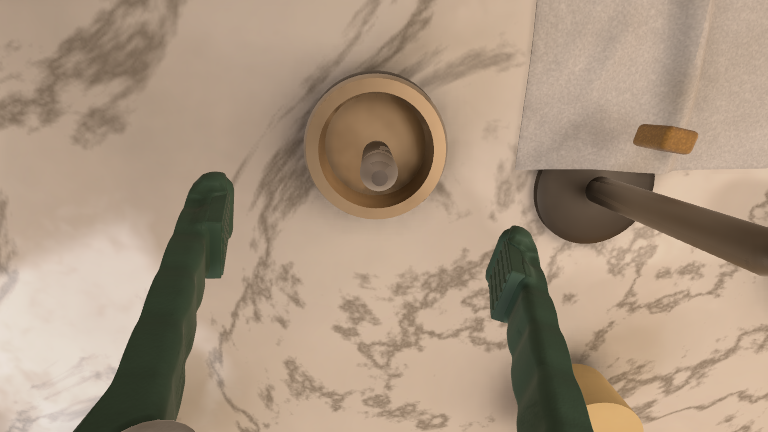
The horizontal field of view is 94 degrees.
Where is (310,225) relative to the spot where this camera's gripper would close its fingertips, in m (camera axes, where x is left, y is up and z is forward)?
(0.066, -0.003, 0.187)

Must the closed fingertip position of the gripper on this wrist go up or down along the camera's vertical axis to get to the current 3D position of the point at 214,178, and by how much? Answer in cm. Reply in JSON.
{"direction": "up", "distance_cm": 2.2}

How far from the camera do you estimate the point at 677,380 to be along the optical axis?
17.25 inches

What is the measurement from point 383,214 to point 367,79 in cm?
10.0

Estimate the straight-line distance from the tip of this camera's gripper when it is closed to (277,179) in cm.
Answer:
20.1

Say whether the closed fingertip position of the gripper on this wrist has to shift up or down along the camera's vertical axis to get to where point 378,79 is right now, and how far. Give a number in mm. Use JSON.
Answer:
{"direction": "up", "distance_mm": 102}

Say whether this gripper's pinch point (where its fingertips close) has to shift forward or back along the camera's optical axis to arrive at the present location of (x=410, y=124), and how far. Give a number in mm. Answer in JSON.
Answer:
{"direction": "forward", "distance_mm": 129}

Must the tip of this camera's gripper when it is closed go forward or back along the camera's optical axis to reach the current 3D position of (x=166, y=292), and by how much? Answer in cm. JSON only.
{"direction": "back", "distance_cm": 8.0}

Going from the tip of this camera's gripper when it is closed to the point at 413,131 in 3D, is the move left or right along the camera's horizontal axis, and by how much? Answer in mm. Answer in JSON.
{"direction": "right", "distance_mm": 33}

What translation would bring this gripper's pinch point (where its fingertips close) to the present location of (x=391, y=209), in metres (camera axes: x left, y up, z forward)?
(-0.013, 0.011, 0.106)

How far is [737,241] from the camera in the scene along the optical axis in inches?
8.09

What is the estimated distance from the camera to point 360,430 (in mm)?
443

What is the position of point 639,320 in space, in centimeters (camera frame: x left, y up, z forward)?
(-29.0, -11.8, 41.1)

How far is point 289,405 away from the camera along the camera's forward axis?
1.404 ft

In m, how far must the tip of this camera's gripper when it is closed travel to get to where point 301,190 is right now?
0.193

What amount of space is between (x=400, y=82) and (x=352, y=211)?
101 mm

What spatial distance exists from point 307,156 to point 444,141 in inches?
4.02

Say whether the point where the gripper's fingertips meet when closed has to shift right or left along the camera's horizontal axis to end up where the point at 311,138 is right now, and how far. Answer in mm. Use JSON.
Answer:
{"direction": "left", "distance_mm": 45}

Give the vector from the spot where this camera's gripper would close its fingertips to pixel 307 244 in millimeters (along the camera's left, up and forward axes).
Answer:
(70, -23, 193)

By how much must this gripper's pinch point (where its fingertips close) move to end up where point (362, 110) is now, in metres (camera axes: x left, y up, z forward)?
(0.010, 0.094, 0.125)
